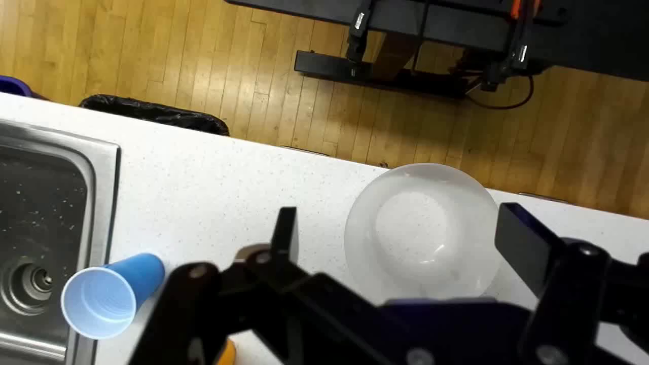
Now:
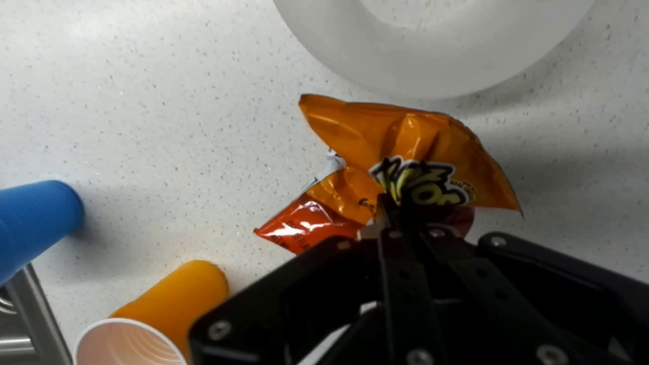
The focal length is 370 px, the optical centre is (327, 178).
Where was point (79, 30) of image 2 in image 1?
[218, 184]
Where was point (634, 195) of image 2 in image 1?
out of view
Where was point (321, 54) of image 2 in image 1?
[355, 273]
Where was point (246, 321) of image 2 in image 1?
on the gripper
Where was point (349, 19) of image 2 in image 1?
[368, 243]
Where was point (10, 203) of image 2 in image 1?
[141, 273]
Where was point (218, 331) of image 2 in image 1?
on the gripper
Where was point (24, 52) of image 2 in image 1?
[178, 181]
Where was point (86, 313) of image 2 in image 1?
[124, 345]
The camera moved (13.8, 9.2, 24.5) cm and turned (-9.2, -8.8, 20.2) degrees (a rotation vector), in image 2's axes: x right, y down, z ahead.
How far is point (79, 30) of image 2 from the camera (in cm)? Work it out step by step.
Match in image 1: (218, 184)
Lens distortion: small
Corrected for the turn = (218, 184) rotated by (9.2, 8.8, -20.2) degrees = (275, 153)
Parallax in x = 275 - 79 = 196 px
Pixels from centre = 275 - 327 = -52 px
Depth = (focal length · move right - pixels from centre · move ahead) / parallax = (370 · 13.8 - (-52) · 24.5) / 196 = (5106 - (-1274)) / 196 = 6380 / 196 = 32.6 cm
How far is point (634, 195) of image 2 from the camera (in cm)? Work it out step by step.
Match in image 1: out of view, so can't triangulate
Estimated depth ≈ 30.7 cm
